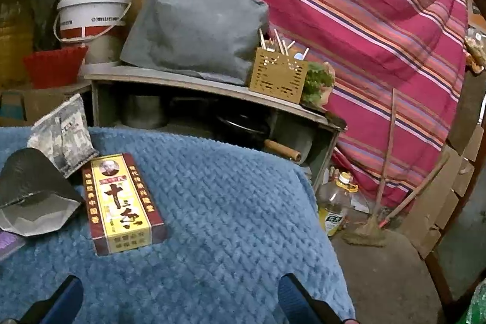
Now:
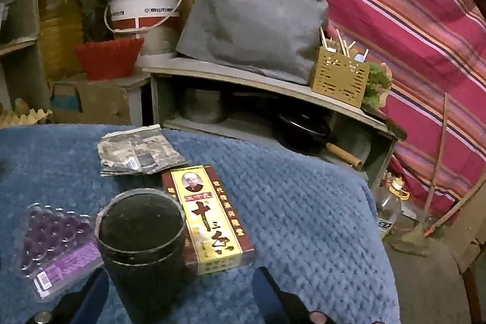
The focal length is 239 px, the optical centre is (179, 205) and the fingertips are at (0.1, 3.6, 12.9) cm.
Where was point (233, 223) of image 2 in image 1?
[144, 201]
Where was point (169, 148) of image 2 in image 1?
[85, 134]
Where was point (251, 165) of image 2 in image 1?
[173, 154]
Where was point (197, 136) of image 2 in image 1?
[124, 131]
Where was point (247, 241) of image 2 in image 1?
[157, 216]
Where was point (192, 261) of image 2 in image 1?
[100, 236]
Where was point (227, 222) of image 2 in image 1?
[138, 200]
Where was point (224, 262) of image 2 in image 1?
[134, 238]
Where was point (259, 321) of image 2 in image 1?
[172, 296]
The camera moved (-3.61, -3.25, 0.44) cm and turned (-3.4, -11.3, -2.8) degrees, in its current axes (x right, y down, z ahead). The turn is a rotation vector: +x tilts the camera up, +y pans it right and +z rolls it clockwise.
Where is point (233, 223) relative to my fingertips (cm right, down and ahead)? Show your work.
Same point in image 1: (144, 201)
Lens distortion: small
Corrected for the turn = (144, 201) rotated by (3.4, 11.3, 2.8) degrees = (192, 186)
Shift in x = 192 − 233 = -41 px
Pixels from centre = 192 − 179 = 13 px
Depth = (focal length × move right − pixels from centre × move ahead) ÷ shift = (239 × (-3.61) − 13 × 0.44) ÷ (-41) = (-862.79 − 5.72) ÷ (-41) = -868.51 ÷ (-41) = 21.2 cm
Right of the camera = (x − centre x) × depth ÷ focal length = (233 − 179) × 21.2 ÷ 239 = 4.8 cm
Down from the camera = (y − centre y) × depth ÷ focal length = (223 − 205) × 21.2 ÷ 239 = 1.6 cm
From the fingertips = (right, down, depth) − fingertips = (4.8, 1.6, 21.2) − (0.1, 3.6, 12.9) = (4.7, -2.0, 8.3) cm
Is that point where the fingertips would close? no
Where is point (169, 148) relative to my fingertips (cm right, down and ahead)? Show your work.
Same point in image 1: (85, 134)
Lens distortion: too large to triangulate
Depth by eye ≈ 27.9 cm
Right of the camera = (x − centre x) × depth ÷ focal length = (169 − 179) × 27.9 ÷ 239 = -1.2 cm
Down from the camera = (y − centre y) × depth ÷ focal length = (148 − 205) × 27.9 ÷ 239 = -6.7 cm
From the fingertips = (right, down, depth) − fingertips = (-1.2, -6.7, 27.9) − (0.1, 3.6, 12.9) = (-1.3, -10.3, 15.0) cm
Is that point where the fingertips would close? no
